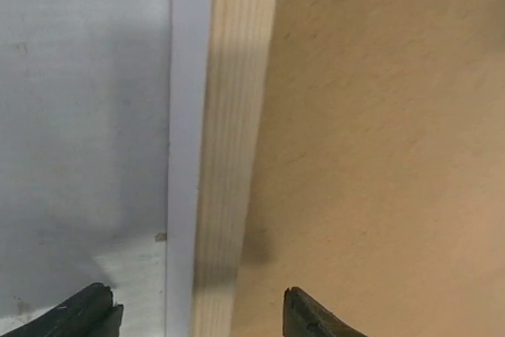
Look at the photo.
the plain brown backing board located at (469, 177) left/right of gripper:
Right.
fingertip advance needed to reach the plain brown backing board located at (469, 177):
5.9 cm.
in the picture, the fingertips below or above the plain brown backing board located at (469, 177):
Below.
